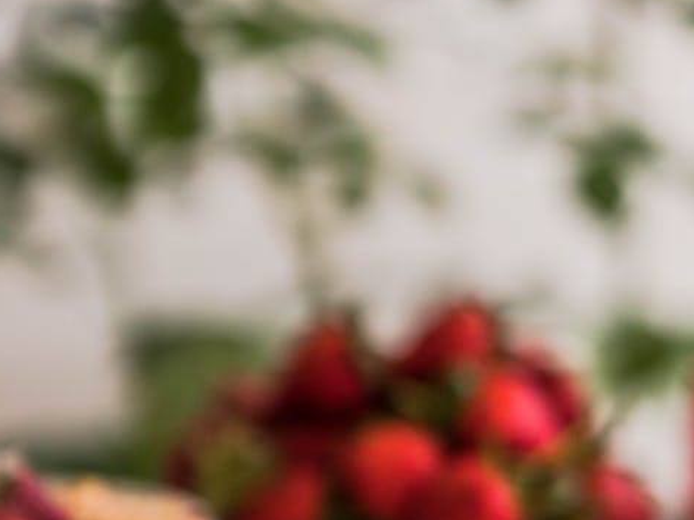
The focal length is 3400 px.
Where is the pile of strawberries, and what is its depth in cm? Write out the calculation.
Pixel: (410, 445)
Edges: (183, 439), (640, 482)
Span in pixels = √((640 − 183)² + (482 − 439)²) = 459 px
Real span ≈ 12.8 cm
Distance from the camera = focal length × real span ÷ span in pixels = 3400 × 12.8 ÷ 459 = 94.8 cm
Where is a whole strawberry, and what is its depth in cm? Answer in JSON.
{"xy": [460, 511], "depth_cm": 90.4}
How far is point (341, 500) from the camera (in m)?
0.929
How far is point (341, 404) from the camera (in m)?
0.960
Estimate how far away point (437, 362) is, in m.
0.973
